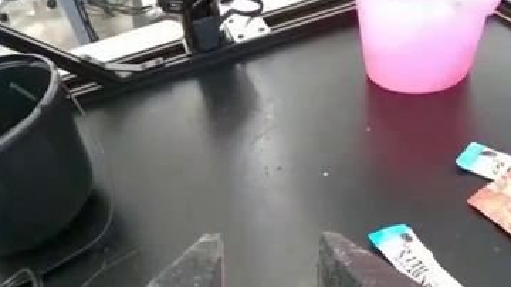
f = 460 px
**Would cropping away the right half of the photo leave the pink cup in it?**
no

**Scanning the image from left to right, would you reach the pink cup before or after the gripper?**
after

